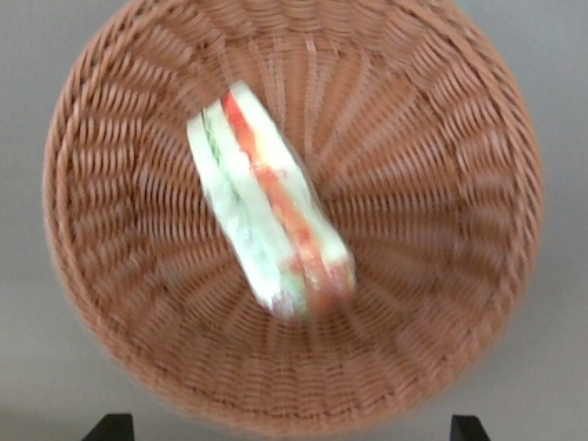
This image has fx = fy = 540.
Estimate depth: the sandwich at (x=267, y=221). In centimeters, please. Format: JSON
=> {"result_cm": 26.4}
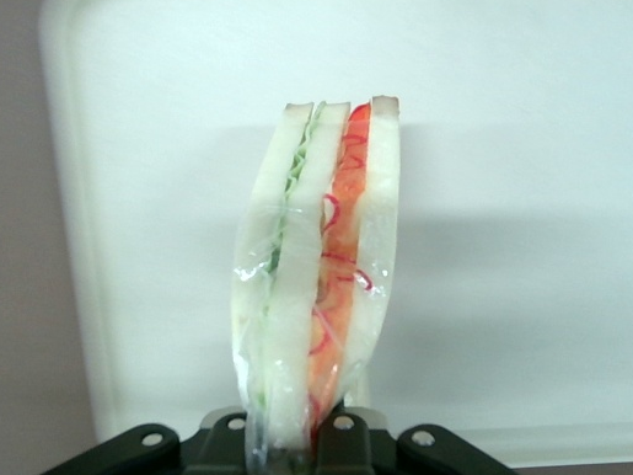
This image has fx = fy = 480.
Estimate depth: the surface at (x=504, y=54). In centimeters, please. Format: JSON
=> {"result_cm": 22.7}
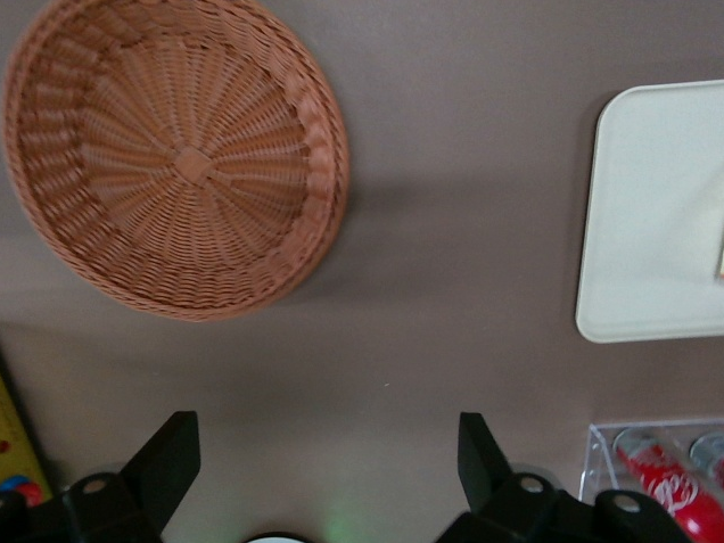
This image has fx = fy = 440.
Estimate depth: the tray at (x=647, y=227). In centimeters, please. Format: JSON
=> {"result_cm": 45.2}
